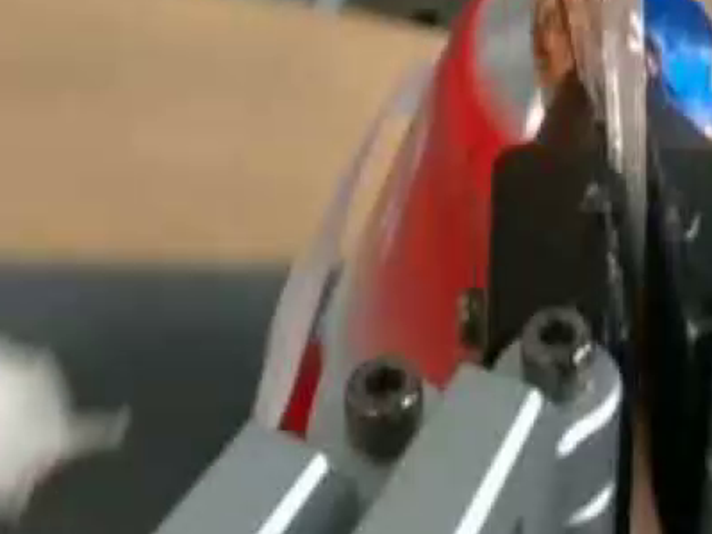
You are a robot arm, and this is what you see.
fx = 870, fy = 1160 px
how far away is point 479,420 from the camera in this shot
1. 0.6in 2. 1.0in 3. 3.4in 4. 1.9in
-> 3
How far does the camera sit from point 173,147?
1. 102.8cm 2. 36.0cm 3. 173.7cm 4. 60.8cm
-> 4
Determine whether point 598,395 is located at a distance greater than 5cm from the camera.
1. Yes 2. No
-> 1
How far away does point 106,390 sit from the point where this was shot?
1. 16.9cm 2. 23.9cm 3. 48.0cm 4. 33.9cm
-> 3
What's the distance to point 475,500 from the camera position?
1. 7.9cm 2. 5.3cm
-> 1
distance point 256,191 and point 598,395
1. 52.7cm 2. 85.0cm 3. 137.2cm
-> 1
